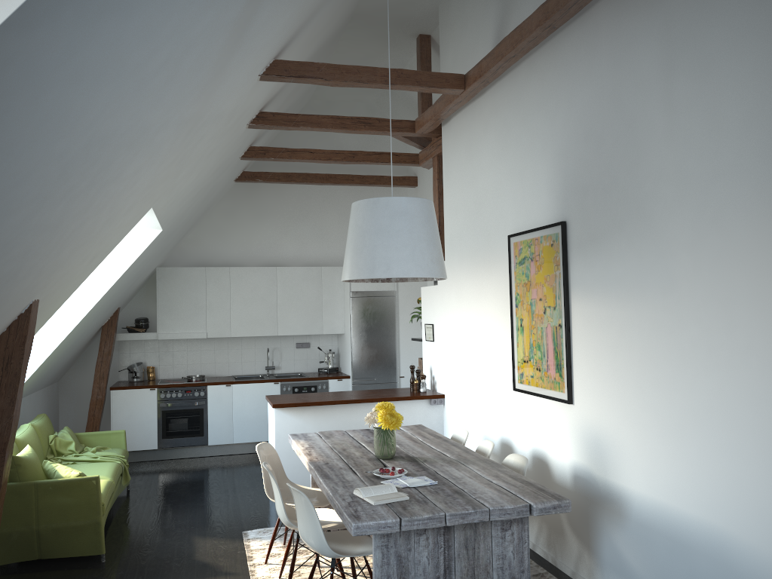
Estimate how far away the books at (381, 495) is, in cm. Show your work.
Edge pixels: (353, 491), (409, 498)
Actual size ≈ 29.2 cm
Size in pixels = √((409 - 353)² + (498 - 491)²) = 56 px
Focal length ≈ 670 px
Distance = focal length × actual size / size in pixels = 670 × 29.2 / 56 = 349.4 cm
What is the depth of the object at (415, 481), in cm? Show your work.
Edge pixels: (393, 483), (437, 482)
Actual size ≈ 24.9 cm
Size in pixels = √((437 - 393)² + (483 - 482)²) = 44 px
Distance = focal length × actual size / size in pixels = 670 × 24.9 / 44 = 379.2 cm
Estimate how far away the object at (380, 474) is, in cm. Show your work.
Edge pixels: (370, 473), (396, 474)
Actual size ≈ 14.7 cm
Size in pixels = √((396 - 370)² + (474 - 473)²) = 26 px
Distance = focal length × actual size / size in pixels = 670 × 14.7 / 26 = 378.8 cm
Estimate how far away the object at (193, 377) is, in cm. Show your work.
Edge pixels: (181, 378), (205, 377)
Actual size ≈ 30.5 cm
Size in pixels = √((205 - 181)² + (378 - 377)²) = 24 px
Distance = focal length × actual size / size in pixels = 670 × 30.5 / 24 = 851.5 cm
